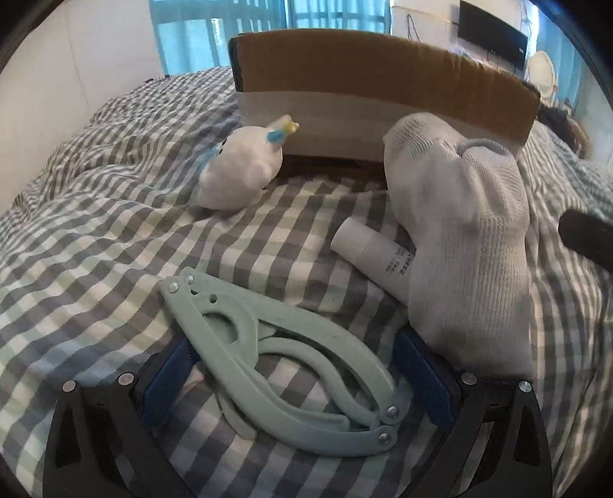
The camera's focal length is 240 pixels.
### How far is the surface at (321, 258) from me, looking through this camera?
The depth is 11.1 centimeters.

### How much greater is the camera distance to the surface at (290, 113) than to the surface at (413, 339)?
By about 4.0 centimeters.

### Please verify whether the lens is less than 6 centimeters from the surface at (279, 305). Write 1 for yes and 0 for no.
0

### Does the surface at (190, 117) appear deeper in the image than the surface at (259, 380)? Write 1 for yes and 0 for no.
1

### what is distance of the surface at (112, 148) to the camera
Its depth is about 20.8 centimeters.

